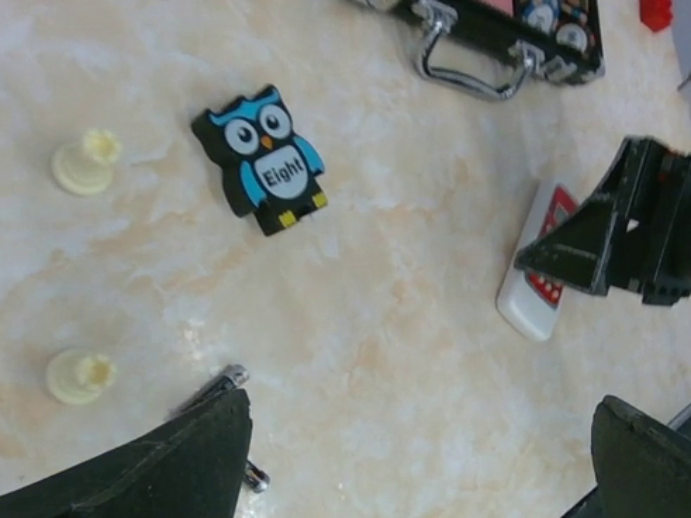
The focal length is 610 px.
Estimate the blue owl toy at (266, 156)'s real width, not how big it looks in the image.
It measures about 5.1 centimetres.
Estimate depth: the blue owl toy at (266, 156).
That's 31.6 centimetres.
